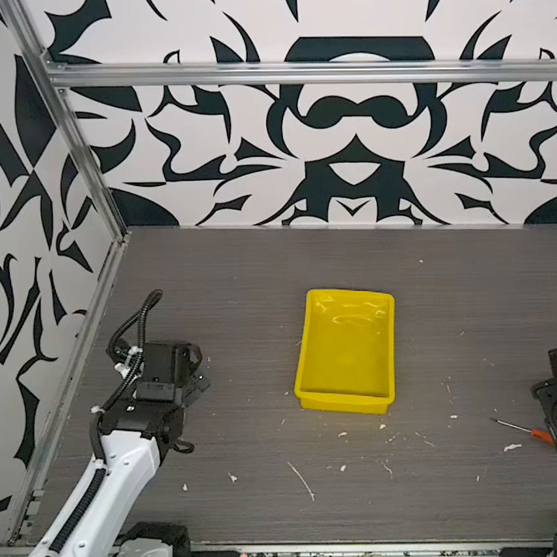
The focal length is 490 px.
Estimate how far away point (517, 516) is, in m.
0.81
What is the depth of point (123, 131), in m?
1.06
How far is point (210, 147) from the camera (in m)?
1.11
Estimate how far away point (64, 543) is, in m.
0.44
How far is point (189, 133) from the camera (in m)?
1.07
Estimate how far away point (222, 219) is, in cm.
127.0
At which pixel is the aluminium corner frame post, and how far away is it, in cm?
(84, 159), 109.4 cm
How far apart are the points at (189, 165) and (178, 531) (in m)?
0.78
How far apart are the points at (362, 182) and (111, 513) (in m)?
0.89
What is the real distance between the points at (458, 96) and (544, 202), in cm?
38.8
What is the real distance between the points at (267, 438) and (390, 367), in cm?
25.9
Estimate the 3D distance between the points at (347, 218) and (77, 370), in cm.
70.7
